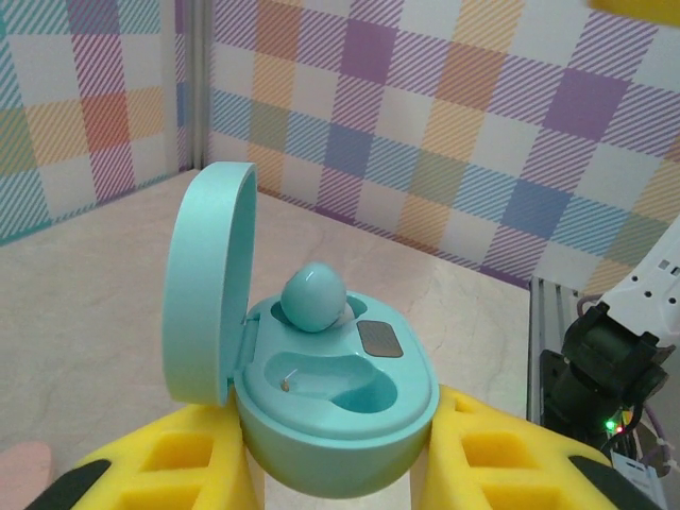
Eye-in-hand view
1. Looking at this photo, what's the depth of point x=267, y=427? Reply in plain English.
About 65 millimeters from the camera.
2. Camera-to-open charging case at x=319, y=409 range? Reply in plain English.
About 67 millimeters from the camera.
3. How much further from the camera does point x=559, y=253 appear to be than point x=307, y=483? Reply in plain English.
About 657 millimeters further away.
